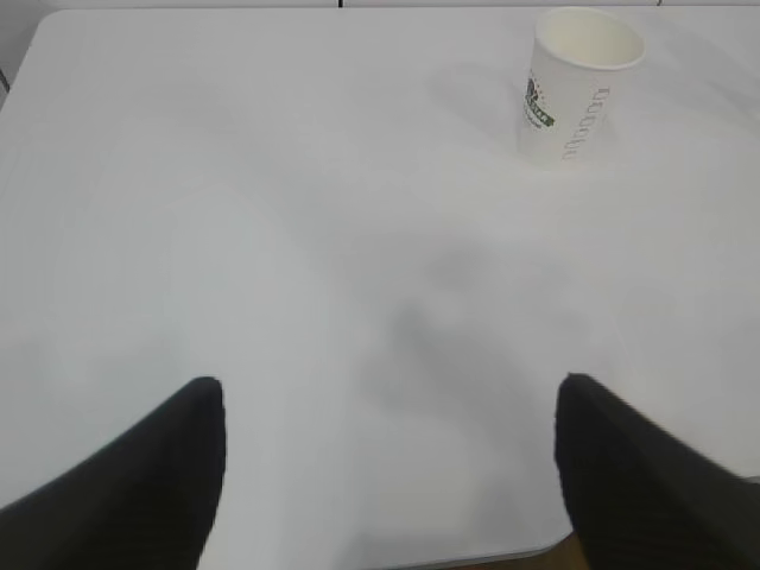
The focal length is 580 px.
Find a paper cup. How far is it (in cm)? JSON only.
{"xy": [587, 50], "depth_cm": 42.3}
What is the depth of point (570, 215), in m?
0.415
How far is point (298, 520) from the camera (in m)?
0.275
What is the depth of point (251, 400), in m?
0.308
